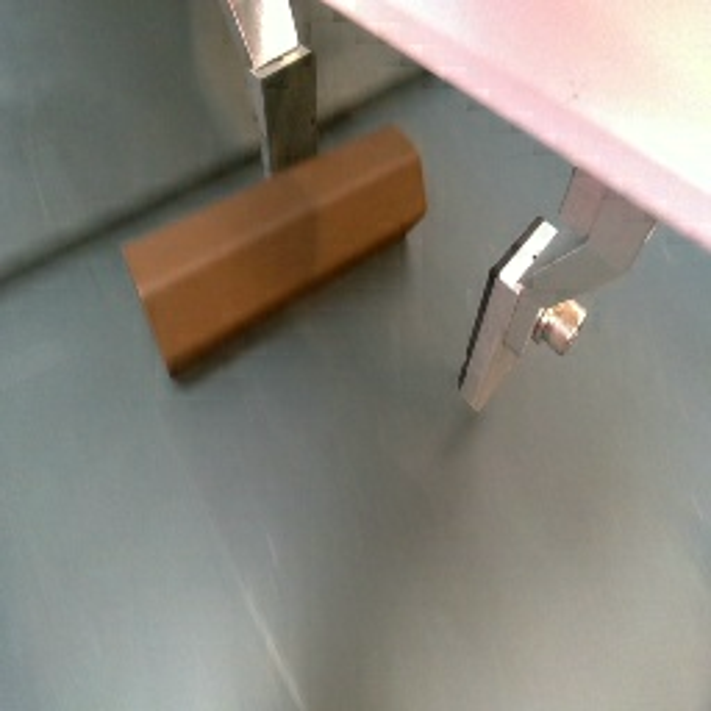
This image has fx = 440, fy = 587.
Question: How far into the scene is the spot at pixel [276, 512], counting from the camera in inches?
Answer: Around 4.7 in.

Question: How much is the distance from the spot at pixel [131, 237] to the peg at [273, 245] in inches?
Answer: Around 2.6 in.

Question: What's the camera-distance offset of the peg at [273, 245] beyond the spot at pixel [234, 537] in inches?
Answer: Around 0.8 in.

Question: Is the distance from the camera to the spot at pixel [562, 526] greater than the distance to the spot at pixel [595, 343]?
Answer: Nope.

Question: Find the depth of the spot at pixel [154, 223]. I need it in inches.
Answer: Around 6.7 in.

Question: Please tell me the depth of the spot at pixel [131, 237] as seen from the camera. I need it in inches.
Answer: Around 6.5 in.

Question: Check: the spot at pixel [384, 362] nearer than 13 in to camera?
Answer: Yep.

